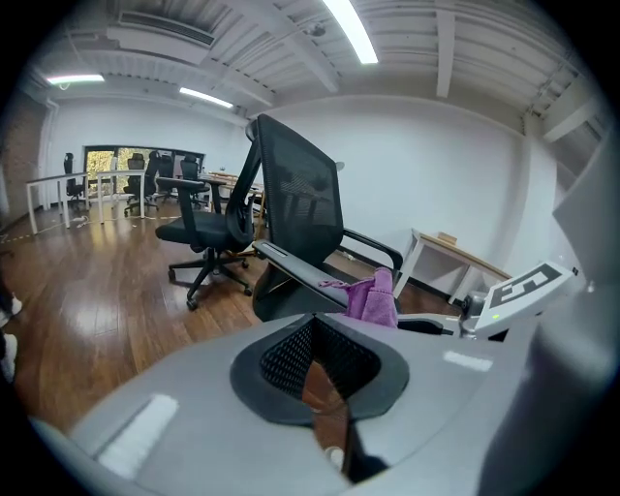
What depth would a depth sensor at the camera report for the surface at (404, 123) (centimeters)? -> 150.3
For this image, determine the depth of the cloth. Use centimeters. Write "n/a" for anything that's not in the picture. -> 13.2
